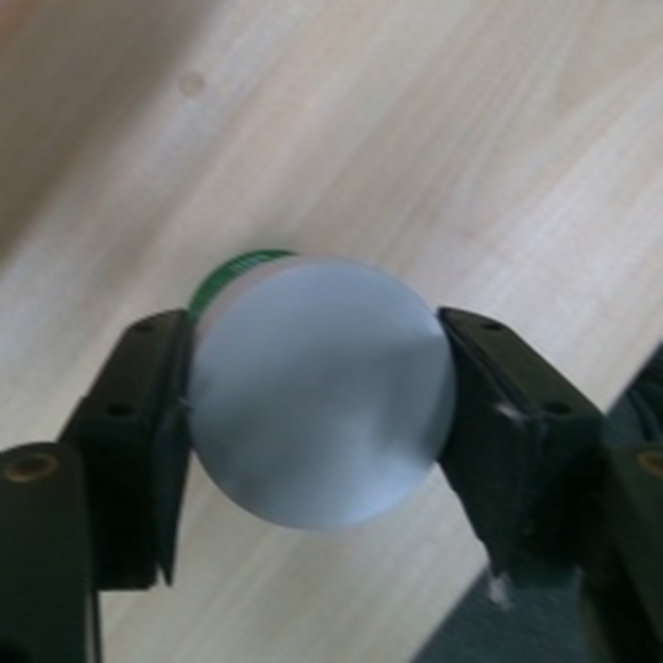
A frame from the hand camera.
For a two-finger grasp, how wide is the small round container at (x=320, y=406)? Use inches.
~1.6 inches.
